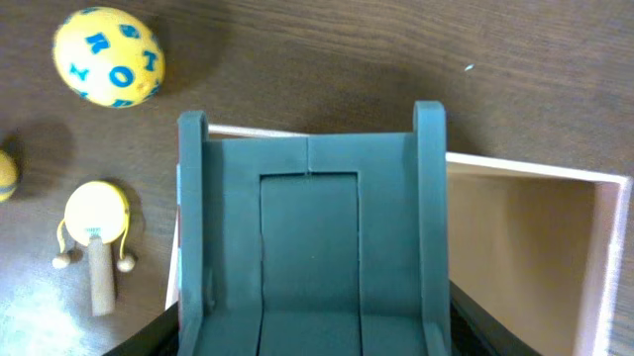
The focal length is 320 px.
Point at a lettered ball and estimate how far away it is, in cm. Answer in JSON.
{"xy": [109, 58], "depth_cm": 20.2}
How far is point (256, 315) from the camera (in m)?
0.072
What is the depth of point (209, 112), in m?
0.255
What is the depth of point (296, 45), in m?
0.249
